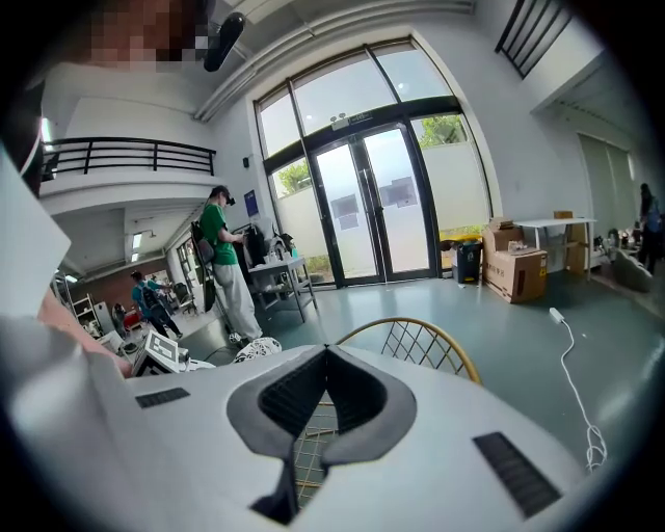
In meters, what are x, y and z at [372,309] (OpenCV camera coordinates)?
(0.480, 0.473, 1.730)

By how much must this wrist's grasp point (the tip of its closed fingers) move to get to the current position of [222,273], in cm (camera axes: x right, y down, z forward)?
(-101.0, 0.4, 120.9)

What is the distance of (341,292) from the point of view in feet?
7.958

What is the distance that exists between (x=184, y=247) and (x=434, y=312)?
23.323ft

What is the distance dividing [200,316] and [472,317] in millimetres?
5237

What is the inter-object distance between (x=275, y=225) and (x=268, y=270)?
1.229 m

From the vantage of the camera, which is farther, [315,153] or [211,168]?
[211,168]

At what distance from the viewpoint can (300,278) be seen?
2.807 meters

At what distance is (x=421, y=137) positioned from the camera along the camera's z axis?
63.50 inches

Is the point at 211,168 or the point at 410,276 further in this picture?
the point at 211,168

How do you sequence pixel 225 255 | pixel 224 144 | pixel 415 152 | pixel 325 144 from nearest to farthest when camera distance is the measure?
pixel 225 255
pixel 415 152
pixel 325 144
pixel 224 144

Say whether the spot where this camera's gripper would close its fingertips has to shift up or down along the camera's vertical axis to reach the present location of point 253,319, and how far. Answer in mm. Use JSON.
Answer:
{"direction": "down", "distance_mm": 485}

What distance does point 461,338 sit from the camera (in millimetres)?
930

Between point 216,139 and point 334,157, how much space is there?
9.317ft

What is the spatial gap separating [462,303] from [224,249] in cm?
238.8

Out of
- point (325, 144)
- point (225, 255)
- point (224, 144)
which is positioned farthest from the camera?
point (224, 144)

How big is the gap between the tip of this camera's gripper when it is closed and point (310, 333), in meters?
1.593

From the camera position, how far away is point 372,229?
2213 mm

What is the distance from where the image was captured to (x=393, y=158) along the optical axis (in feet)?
6.051

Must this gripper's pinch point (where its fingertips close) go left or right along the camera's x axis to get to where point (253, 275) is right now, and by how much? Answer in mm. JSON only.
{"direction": "left", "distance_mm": 987}

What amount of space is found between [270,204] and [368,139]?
6.287 feet

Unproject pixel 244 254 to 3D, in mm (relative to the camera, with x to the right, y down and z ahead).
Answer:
(-1363, -219, 2310)

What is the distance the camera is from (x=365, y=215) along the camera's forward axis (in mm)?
2209

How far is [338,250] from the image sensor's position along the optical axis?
2.509 metres

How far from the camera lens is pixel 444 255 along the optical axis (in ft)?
6.242

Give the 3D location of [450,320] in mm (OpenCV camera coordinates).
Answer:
(1061, 467, 1154)
